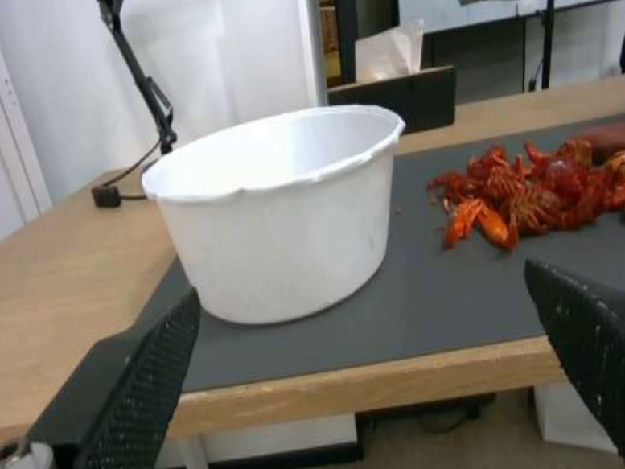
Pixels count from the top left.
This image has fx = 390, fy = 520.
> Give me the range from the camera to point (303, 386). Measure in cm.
Estimated at 26.3 cm.
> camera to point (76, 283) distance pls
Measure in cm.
Close to 44.4 cm.
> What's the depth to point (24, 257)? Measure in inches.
20.8 in from the camera.
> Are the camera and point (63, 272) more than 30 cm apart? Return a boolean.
true
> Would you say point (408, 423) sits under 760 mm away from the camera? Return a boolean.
false
